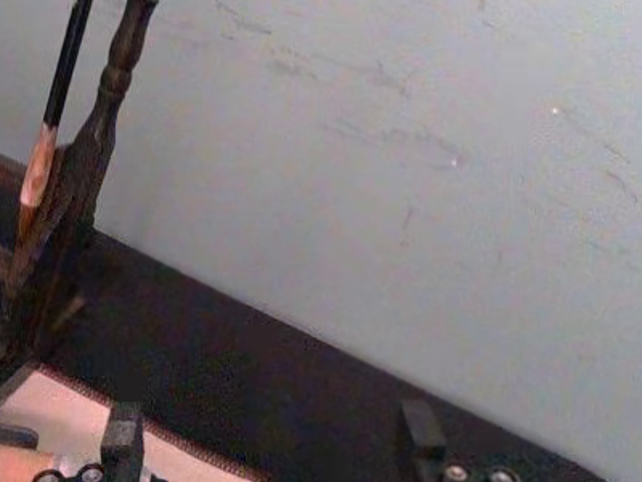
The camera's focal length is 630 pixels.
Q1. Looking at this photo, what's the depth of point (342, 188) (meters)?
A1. I'd say 0.425m.

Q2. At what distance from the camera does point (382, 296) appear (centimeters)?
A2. Point (382, 296) sits about 44.9cm away.

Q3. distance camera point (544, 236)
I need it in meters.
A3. I'd estimate 0.418m.

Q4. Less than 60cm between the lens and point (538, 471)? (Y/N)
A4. Y

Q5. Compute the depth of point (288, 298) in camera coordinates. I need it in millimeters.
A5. 462mm or so.

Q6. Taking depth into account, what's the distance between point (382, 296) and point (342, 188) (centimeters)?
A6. Straight line: 8.2cm.

